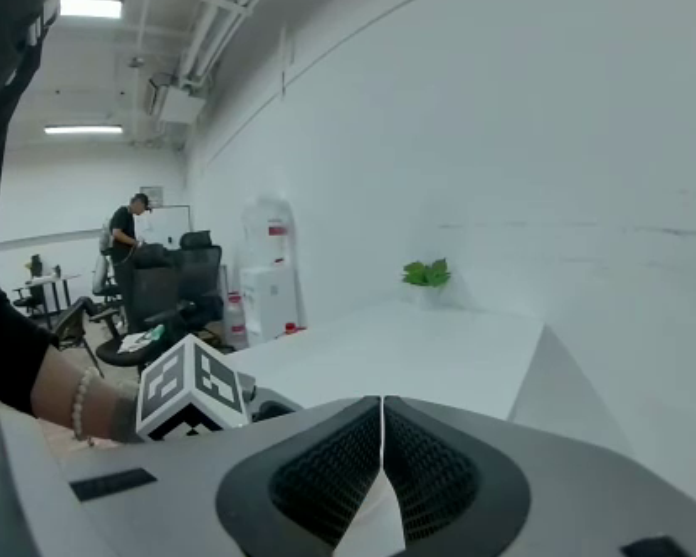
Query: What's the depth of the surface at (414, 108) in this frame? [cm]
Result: 86.2cm.
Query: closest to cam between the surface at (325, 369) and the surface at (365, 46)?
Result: The surface at (325, 369).
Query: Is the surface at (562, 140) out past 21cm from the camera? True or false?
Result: True.
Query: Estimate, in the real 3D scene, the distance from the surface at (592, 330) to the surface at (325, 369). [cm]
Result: 75.7cm.
